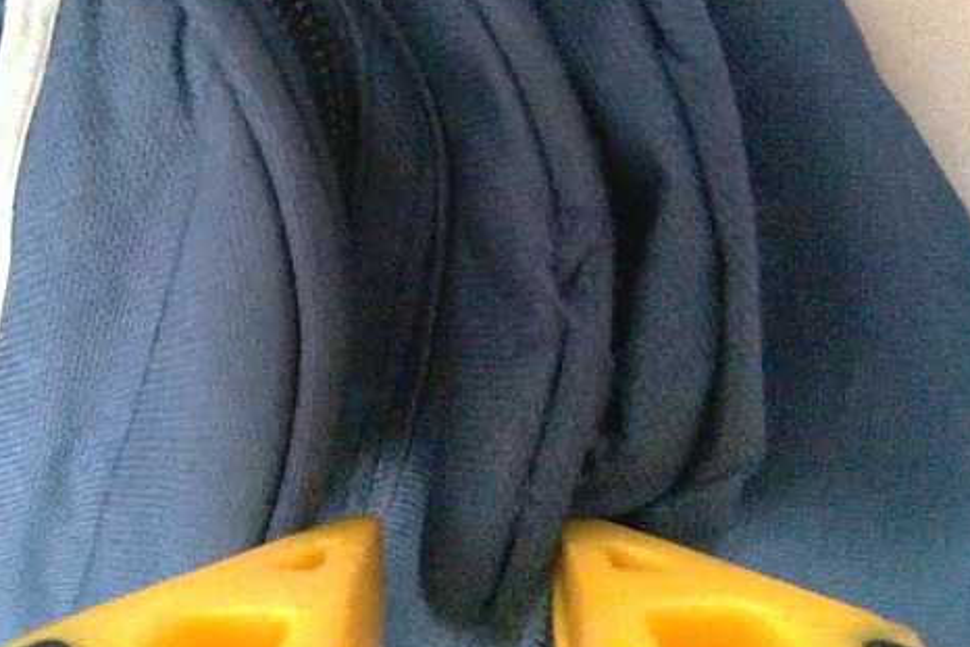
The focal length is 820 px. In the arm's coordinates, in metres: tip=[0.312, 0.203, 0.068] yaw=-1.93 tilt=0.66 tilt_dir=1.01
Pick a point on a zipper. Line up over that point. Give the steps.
Zipper: pixel (286, 21)
Going straight down, the gripper lands at: (467, 557)
Offset right in the picture ≈ -0.027 m
Offset up in the picture ≈ 0.057 m
Picture right, in the arm's axes = (cos(yaw), sin(yaw)) = (cos(-1.93), sin(-1.93)) = (-0.352, -0.936)
Picture up, in the arm's axes = (-sin(yaw), cos(yaw)) = (0.936, -0.352)
Move = offset right · picture right + offset up · picture up = -0.027 · (-0.352, -0.936) + 0.057 · (0.936, -0.352) = (0.063, 0.005) m
Target = tip + move = (0.312, 0.203) + (0.063, 0.005) = (0.375, 0.208) m
Length of the move = √(0.063² + 0.005²) = 0.063 m
Lined up to begin with (within 0.02 m)? 0.063 ≥ 0.02, so no
